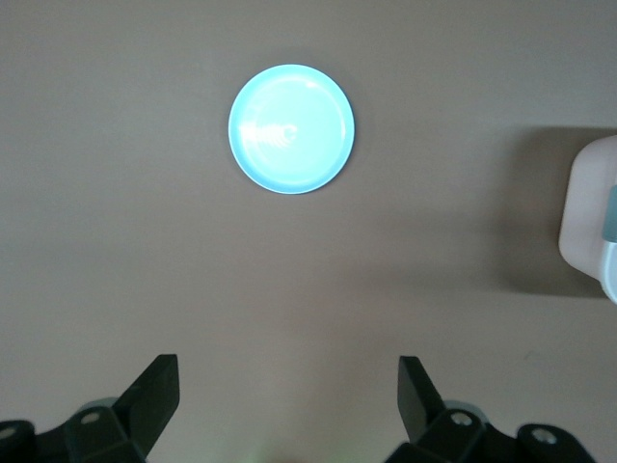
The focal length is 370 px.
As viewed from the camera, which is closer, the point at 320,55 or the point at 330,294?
the point at 320,55

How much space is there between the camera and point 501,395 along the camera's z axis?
2.060ft

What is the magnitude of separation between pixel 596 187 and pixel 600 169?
0.023 meters

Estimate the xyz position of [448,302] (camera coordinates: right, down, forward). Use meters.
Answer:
(0.222, 0.108, 0.603)

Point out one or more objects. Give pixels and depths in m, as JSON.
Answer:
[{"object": "white lidded box", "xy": [590, 217], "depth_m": 0.484}, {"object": "light blue plate", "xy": [291, 129], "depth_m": 0.561}]

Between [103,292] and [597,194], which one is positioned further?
[103,292]

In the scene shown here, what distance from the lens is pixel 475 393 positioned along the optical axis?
0.629 meters

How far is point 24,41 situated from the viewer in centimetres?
56.3

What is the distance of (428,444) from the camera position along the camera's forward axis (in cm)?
9.2

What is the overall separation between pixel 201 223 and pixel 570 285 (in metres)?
0.595

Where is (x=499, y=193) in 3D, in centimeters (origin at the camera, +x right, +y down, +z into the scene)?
(28.8, -6.5, 56.8)

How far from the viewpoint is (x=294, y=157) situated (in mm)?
569

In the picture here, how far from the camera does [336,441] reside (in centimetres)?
65.9

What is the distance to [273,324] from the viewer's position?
2.051 ft

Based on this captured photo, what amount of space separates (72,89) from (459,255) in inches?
25.79

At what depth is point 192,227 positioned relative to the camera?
1.974 ft

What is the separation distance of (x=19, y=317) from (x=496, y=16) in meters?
0.903

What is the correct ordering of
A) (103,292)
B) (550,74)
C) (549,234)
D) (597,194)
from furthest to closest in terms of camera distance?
(103,292)
(549,234)
(550,74)
(597,194)
